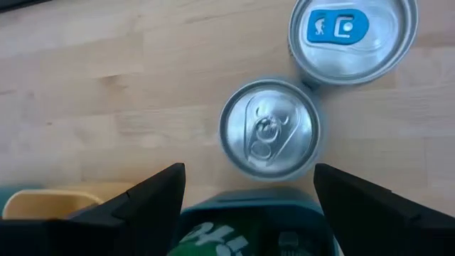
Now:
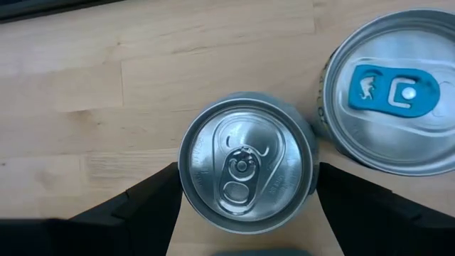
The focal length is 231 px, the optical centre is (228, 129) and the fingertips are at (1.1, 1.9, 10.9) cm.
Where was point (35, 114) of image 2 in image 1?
[73, 80]
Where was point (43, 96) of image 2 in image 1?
[79, 64]
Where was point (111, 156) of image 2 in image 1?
[137, 114]
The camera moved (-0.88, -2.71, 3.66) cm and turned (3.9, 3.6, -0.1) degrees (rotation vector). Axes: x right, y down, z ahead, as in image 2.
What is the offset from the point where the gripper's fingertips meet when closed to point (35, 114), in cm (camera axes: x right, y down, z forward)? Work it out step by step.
In image 1: (73, 80)
Lens distortion: small
Without the rotation = (73, 80) rotated by (-3.9, -3.6, 0.1) degrees = (53, 94)
Parallax in y = 94 - 114 = -20 px
Pixels from centre = 94 - 129 = -35 px
Depth = (focal length · move down - pixels from centre · move ahead) / parallax = (231 · (-2.71) - (-35) · 3.66) / (-20) = (-626.01 - (-128.1)) / (-20) = -497.91 / (-20) = 24.9 cm
Right of the camera ≈ -21.1 cm
Down from the camera ≈ -1.6 cm
From the fingertips = (right, down, depth) - fingertips = (-21.1, -1.6, 24.9) - (1.1, 1.9, 10.9) = (-22.2, -3.5, 14.0) cm
Would closing now pinch that exact spot? no
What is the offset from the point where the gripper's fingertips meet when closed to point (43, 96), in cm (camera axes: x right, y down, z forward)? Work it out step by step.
In image 1: (79, 64)
Lens distortion: small
Without the rotation = (79, 64) rotated by (-3.9, -3.6, 0.1) degrees = (60, 78)
Parallax in y = 78 - 96 = -18 px
Pixels from centre = 78 - 129 = -51 px
Depth = (focal length · move down - pixels from centre · move ahead) / parallax = (231 · (-2.71) - (-51) · 3.66) / (-18) = (-626.01 - (-186.66)) / (-18) = -439.35 / (-18) = 24.4 cm
Right of the camera ≈ -19.8 cm
Down from the camera ≈ -3.5 cm
From the fingertips = (right, down, depth) - fingertips = (-19.8, -3.5, 24.4) - (1.1, 1.9, 10.9) = (-20.9, -5.4, 13.5) cm
Would closing now pinch that exact spot? no
